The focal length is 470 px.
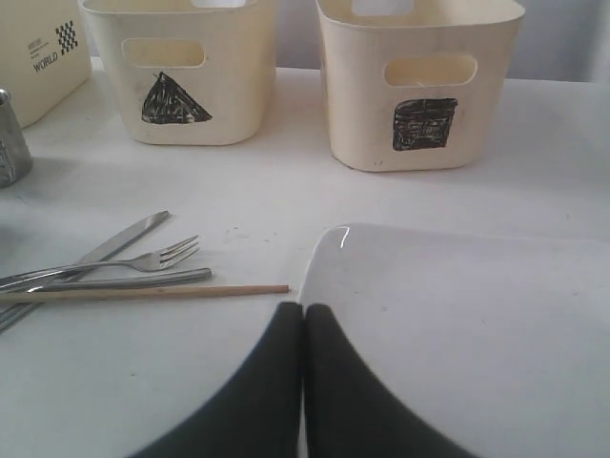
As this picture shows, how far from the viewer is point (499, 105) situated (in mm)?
610

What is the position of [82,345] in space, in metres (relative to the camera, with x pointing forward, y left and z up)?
(0.329, 0.154, -0.093)

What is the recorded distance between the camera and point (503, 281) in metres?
0.359

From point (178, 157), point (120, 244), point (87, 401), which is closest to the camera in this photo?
point (87, 401)

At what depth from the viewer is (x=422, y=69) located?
0.541 m

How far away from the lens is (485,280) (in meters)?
0.361

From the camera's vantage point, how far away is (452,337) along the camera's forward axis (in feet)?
1.050

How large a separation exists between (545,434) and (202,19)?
415 millimetres

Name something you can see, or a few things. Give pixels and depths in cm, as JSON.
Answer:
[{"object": "white plate", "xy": [457, 325], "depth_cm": 32.8}]

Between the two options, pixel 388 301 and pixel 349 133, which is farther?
pixel 349 133

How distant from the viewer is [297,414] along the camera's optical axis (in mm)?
91

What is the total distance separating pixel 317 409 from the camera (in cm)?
7.4

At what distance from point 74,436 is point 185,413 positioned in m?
0.064

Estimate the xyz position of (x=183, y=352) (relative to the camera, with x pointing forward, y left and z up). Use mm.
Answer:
(320, 82, -95)

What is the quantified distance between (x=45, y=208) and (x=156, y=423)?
281 millimetres

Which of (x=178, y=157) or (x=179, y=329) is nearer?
(x=179, y=329)

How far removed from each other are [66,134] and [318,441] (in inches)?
24.80

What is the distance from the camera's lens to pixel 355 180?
483 mm
